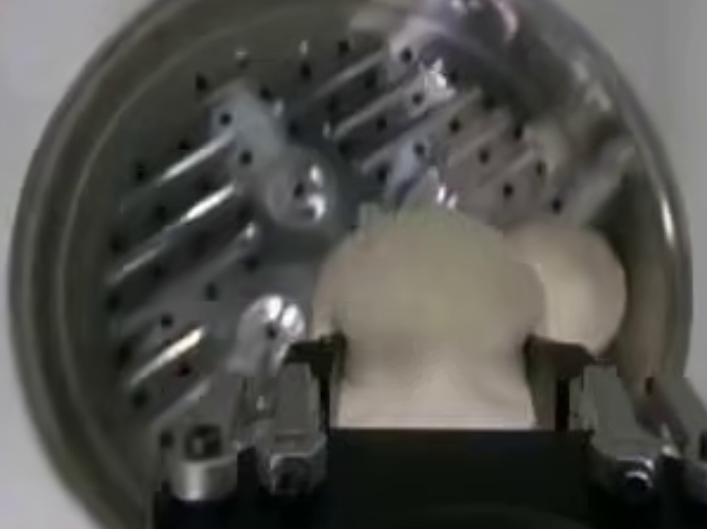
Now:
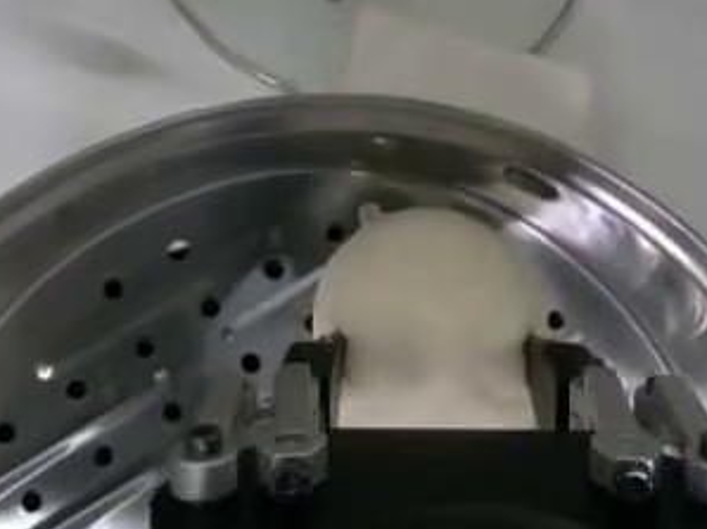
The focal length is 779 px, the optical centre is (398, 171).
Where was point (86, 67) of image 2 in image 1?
out of view
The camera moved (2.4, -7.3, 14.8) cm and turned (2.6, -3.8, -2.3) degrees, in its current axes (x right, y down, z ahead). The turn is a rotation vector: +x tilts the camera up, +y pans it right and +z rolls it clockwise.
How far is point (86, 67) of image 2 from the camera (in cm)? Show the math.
In image 1: out of view, so can't triangulate
Depth by eye ≈ 43.8 cm
